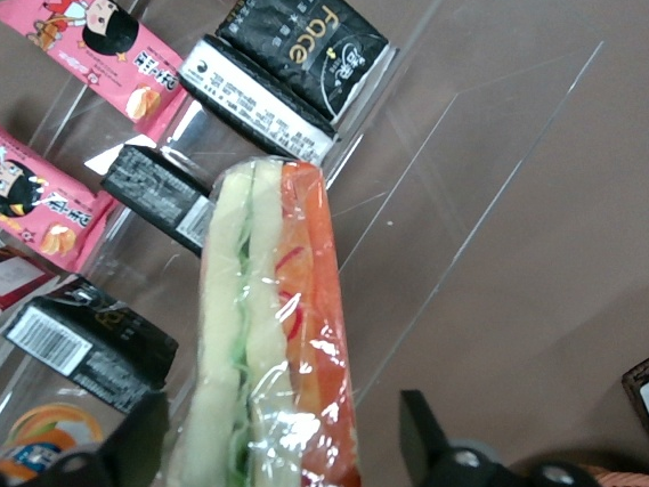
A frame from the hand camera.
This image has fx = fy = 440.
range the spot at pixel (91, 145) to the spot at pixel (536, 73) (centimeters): 35
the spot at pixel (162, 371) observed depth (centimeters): 22
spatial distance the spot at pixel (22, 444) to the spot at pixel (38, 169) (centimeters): 15
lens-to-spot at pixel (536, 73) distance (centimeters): 36
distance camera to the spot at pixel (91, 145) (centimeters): 32
